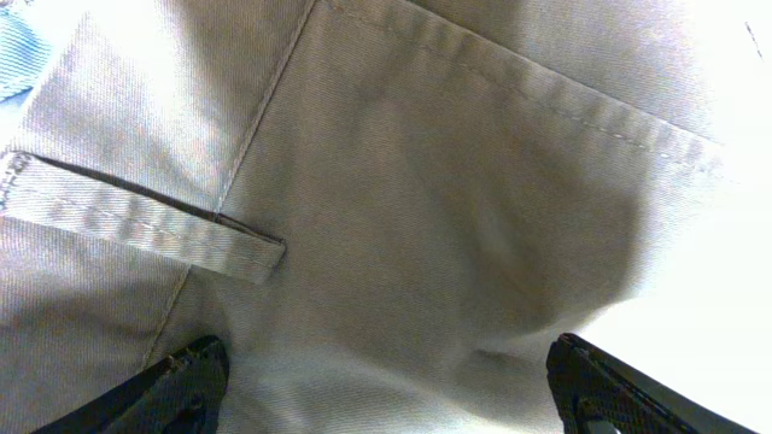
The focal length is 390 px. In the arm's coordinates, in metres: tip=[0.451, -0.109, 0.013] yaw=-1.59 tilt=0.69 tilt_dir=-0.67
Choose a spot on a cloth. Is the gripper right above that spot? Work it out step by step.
Cloth: at (495, 156)
Spot straight below the gripper: (377, 351)
Offset right in the picture ≈ 0.025 m
Offset up in the picture ≈ 0.049 m
Picture right, in the arm's axes = (cos(yaw), sin(yaw)) = (cos(-1.59), sin(-1.59)) = (-0.019, -1.000)
Picture up, in the arm's axes = (-sin(yaw), cos(yaw)) = (1.000, -0.019)
Move = offset right × picture right + offset up × picture up = 0.025 × (-0.019, -1.000) + 0.049 × (1.000, -0.019) = (0.049, -0.026) m
New position = tip + move = (0.451, -0.109) + (0.049, -0.026) = (0.500, -0.135) m
Length of the move = √(0.049² + (-0.026)²) = 0.055 m
Lined up (within 0.02 m)? 0.055 ≥ 0.02, so no
